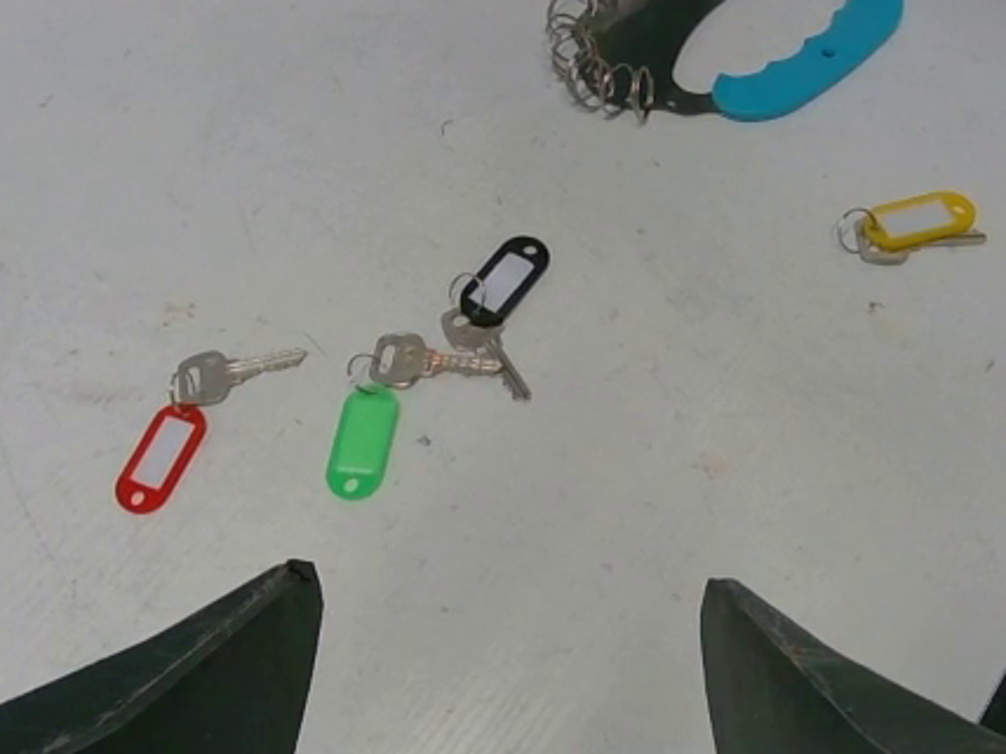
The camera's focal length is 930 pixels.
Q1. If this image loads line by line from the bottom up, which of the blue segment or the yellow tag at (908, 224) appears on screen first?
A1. The yellow tag.

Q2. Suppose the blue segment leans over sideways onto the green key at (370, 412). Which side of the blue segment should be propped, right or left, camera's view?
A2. Left.

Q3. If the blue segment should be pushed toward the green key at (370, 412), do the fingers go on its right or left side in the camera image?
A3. Right.

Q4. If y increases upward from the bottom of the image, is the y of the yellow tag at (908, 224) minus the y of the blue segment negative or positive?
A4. Negative.

